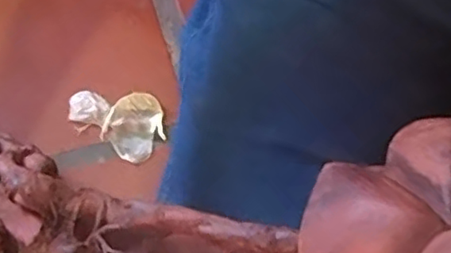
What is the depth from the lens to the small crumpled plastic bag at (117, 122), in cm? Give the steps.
Edges: (68, 118), (163, 118)
True span across the line of sight ≈ 8.0 cm
Apparent span = 163 - 68 = 95 px
Focal length ≈ 610 px
Distance from the camera = focal length * true span / apparent span = 610 * 8.0 / 95 = 51.4 cm
